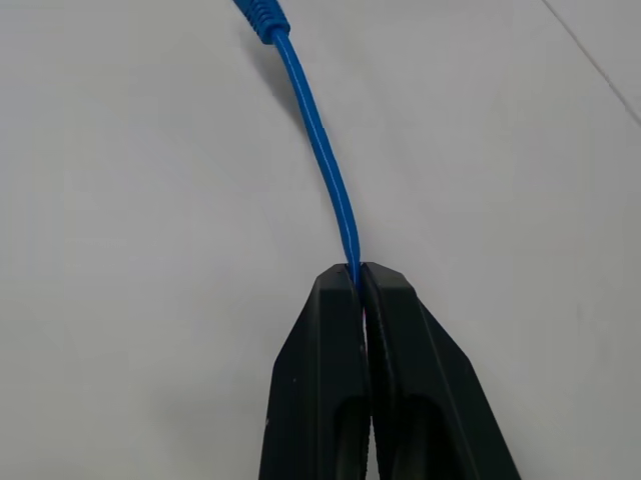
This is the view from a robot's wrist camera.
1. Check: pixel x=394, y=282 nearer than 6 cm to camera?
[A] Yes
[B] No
B
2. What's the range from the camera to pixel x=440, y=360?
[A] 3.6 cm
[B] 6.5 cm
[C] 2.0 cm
B
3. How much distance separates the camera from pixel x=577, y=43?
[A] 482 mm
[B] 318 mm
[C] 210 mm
C
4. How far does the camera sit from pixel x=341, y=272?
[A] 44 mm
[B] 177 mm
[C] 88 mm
C
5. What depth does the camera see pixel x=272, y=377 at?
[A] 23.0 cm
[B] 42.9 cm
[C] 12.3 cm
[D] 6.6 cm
D
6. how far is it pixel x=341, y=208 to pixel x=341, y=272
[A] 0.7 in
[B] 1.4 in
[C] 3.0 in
A
